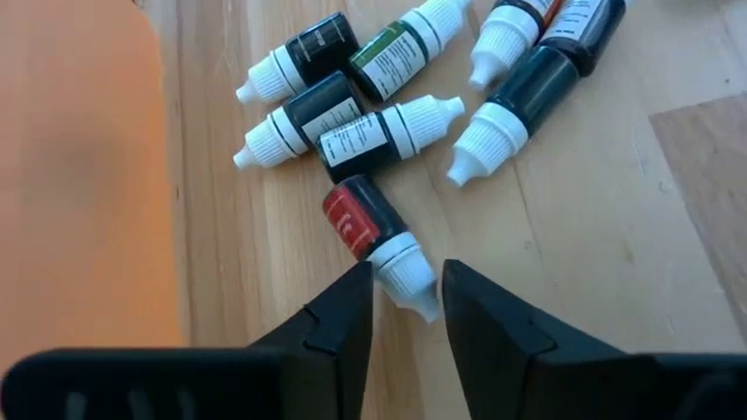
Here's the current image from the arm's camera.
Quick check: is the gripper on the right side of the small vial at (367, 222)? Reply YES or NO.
YES
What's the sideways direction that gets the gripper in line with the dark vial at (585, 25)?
right
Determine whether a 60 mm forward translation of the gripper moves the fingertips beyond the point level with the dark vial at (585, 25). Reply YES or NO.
YES
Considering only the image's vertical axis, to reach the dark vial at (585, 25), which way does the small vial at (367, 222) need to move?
up
